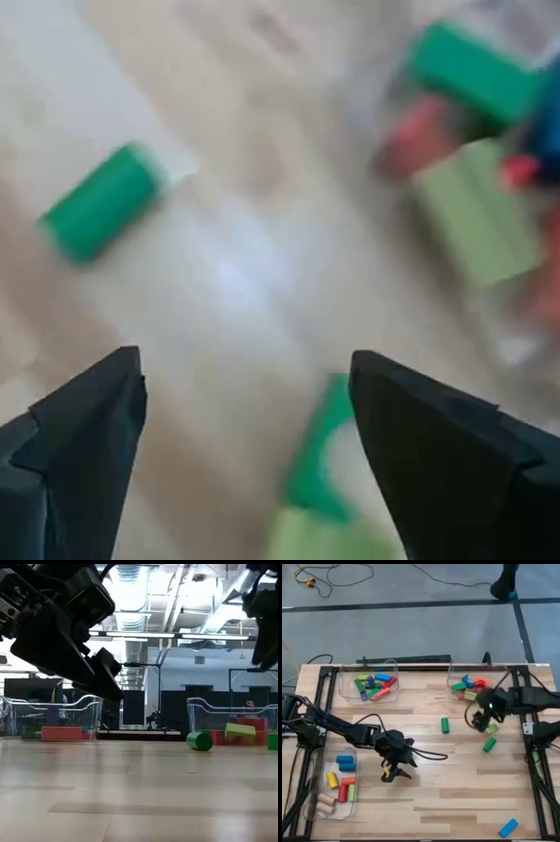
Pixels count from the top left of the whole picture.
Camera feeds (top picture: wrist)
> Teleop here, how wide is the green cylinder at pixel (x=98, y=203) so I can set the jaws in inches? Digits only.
1.3
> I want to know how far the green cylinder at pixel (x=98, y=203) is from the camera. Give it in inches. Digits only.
9.7
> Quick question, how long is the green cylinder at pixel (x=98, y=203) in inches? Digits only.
2.5
